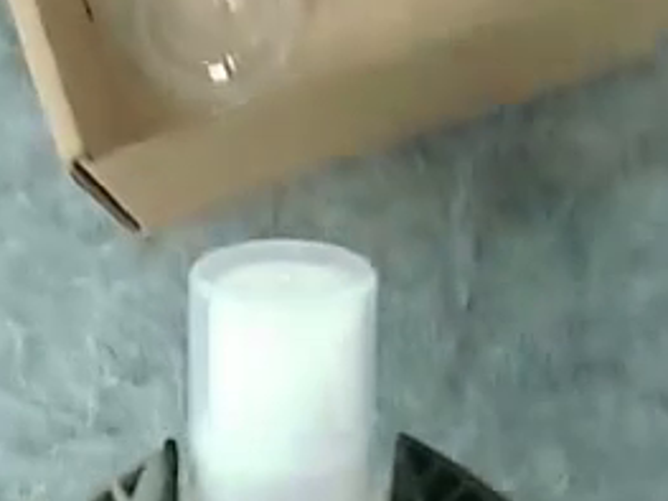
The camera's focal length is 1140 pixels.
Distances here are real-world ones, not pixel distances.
<question>Next, the distance between the point at (483, 174) and the point at (389, 308).</question>
<answer>1.4 inches.</answer>
<question>How far does the point at (389, 308) lie from the point of view of this shot?</question>
<answer>9.9 inches.</answer>
<question>The point at (21, 436) is how far from the camera?</question>
<answer>10.1 inches.</answer>
<question>What distance is the point at (448, 425) from the camera at?</question>
<answer>9.5 inches.</answer>
<question>how far away is the point at (633, 352) from the camera in this shot</question>
<answer>9.5 inches.</answer>
<question>What's the range from the camera to the point at (648, 293)?</question>
<answer>9.6 inches.</answer>
<question>Looking at this photo, what's the depth of the point at (483, 174)?</question>
<answer>10.1 inches.</answer>
